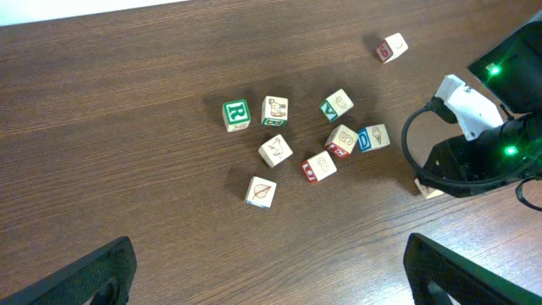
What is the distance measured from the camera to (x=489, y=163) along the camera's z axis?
0.919 feet

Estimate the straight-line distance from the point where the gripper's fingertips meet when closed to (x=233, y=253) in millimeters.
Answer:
266

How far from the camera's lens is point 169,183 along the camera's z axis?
344mm

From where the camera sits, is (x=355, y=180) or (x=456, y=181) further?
(x=355, y=180)

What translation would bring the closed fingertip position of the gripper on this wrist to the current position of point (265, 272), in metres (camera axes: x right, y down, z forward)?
(-0.007, 0.115, 0.248)

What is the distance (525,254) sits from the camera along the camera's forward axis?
422 mm

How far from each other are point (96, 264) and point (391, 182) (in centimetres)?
39.9

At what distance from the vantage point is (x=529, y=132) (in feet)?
0.790

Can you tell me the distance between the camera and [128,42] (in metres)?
0.373

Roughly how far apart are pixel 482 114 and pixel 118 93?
0.442m

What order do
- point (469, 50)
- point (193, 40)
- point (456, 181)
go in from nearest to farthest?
1. point (456, 181)
2. point (193, 40)
3. point (469, 50)

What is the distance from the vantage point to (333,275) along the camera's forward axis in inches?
14.11

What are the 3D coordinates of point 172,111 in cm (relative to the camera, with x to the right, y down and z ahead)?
(-13.2, -5.5, 36.4)

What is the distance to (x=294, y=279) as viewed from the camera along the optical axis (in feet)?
1.142

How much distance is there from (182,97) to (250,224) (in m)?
0.192

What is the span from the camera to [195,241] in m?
0.335

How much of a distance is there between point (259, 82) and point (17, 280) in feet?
1.196

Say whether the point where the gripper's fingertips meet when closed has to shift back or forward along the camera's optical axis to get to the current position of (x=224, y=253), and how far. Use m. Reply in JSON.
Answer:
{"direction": "forward", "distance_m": 0.244}

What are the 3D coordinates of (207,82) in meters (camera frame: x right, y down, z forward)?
(-0.090, -0.098, 0.382)

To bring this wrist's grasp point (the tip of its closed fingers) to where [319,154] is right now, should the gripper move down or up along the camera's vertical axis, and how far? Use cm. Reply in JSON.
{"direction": "up", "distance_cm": 3.2}

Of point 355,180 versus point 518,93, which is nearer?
point 518,93

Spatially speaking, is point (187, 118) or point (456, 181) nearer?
point (456, 181)

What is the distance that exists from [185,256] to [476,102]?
384mm

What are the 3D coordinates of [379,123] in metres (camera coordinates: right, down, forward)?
(0.166, -0.046, 0.422)

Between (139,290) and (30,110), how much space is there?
0.253 meters

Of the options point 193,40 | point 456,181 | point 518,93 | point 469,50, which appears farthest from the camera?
point 469,50

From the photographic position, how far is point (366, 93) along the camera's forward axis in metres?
0.429
